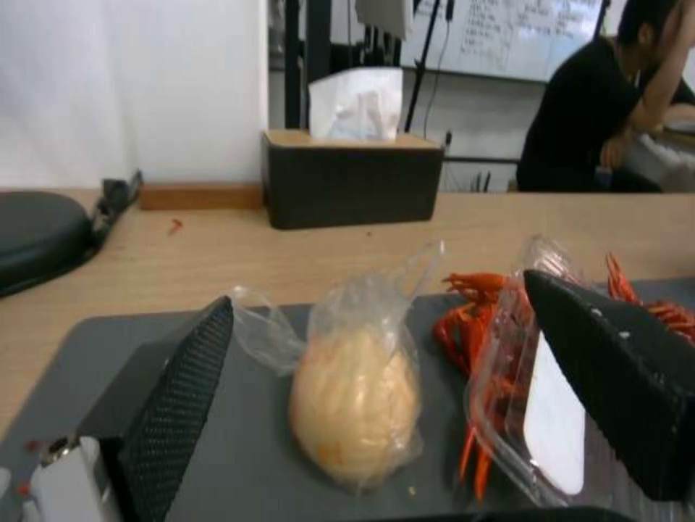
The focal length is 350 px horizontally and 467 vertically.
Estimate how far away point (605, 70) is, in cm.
147.6
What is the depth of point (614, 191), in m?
1.541
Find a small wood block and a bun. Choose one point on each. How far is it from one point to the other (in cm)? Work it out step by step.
Small wood block: pixel (200, 196), depth ≈ 45.7 cm
Bun: pixel (355, 412), depth ≈ 18.3 cm
Offset in the image plane ≈ 23.4 cm
Depth offset = 45.7 - 18.3 = 27.4 cm
Total distance = √(offset in the image plane² + depth offset²) = √(23.4² + 27.4²) = 36.0 cm
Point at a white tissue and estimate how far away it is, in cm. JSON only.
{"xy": [356, 103], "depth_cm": 46.4}
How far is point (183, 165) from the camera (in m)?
0.451
